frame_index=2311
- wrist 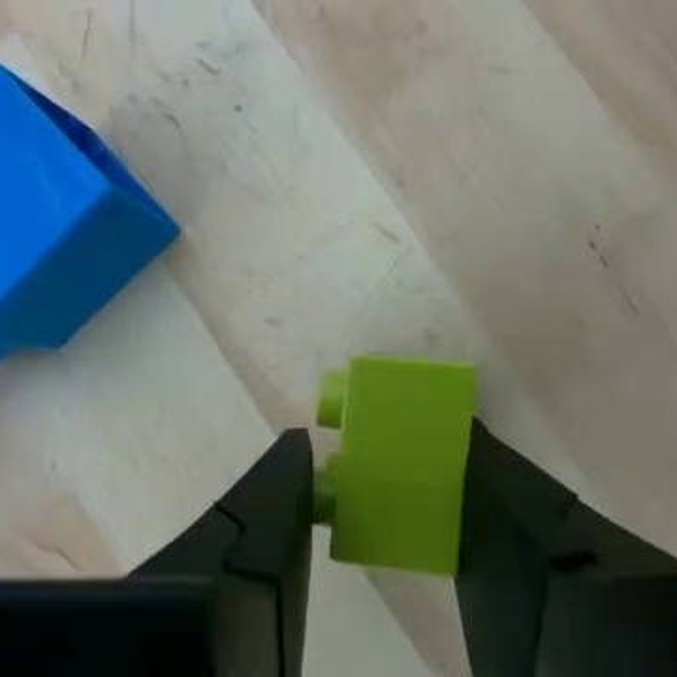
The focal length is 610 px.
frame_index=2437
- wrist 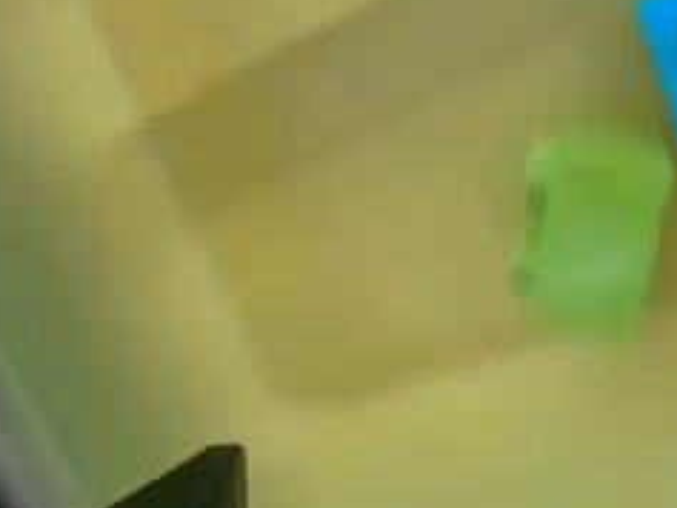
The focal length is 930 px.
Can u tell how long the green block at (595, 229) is 3.6 centimeters.
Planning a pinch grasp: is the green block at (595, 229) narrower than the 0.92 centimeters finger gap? No.
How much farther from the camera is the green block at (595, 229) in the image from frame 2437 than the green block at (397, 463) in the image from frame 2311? 6.8 centimeters.
